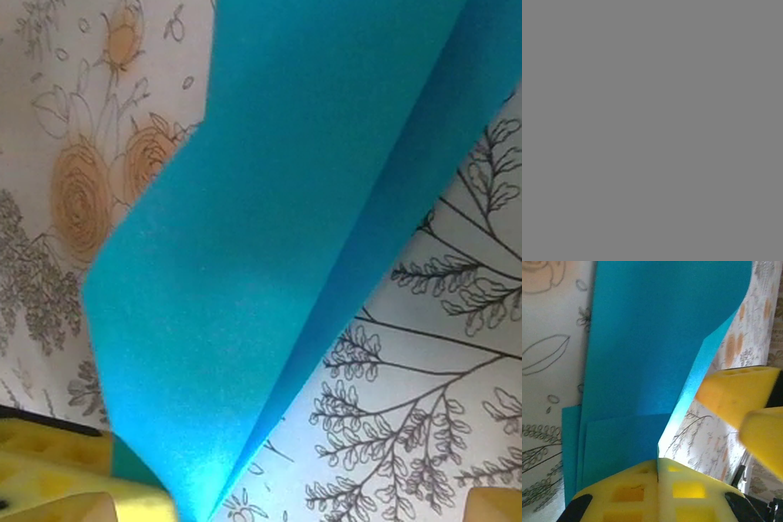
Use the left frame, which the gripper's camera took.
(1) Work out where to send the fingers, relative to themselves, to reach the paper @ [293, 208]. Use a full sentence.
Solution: The fingertips will meet the paper @ [293, 208] after a gripper-frame move of 0.001 m to the right, 0.044 m up and 0.033 m forward.
